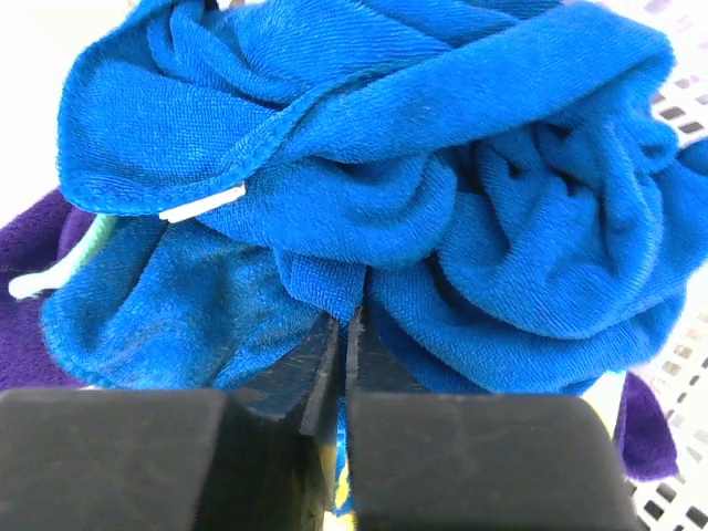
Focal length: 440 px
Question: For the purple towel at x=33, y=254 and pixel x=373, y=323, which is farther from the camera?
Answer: Probably the purple towel at x=33, y=254.

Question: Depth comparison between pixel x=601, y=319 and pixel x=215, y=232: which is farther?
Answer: Pixel x=215, y=232 is more distant.

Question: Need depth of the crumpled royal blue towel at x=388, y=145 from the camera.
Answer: Its depth is about 11.0 cm.

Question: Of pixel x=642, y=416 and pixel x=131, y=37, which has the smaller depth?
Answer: Pixel x=131, y=37, it seems.

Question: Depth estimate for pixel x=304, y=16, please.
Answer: It's about 11.6 cm away.

